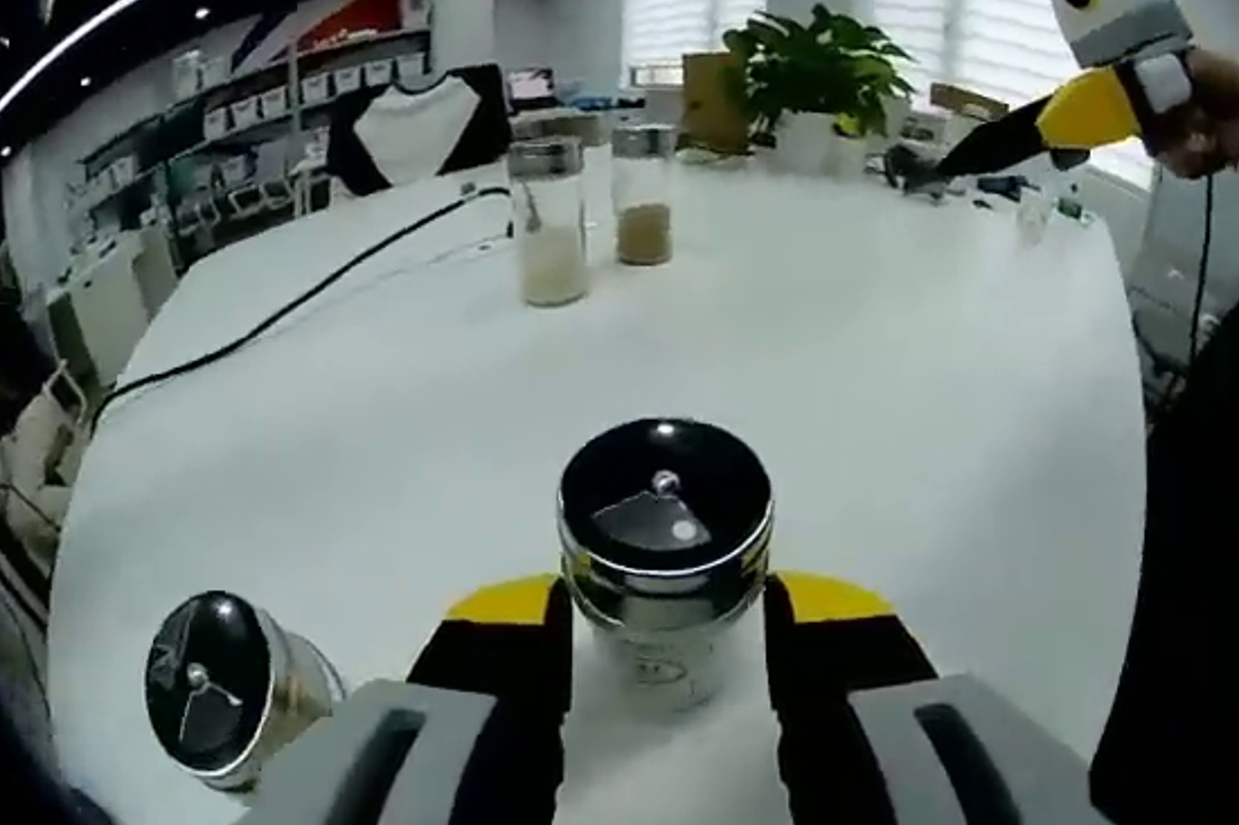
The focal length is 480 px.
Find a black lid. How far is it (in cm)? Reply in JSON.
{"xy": [661, 497], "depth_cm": 8.7}
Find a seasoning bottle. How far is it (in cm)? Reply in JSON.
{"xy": [640, 147], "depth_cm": 35.6}
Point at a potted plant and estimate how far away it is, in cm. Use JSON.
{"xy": [809, 75], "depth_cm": 75.2}
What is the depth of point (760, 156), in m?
1.027
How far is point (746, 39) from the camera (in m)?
0.786
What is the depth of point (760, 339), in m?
0.311
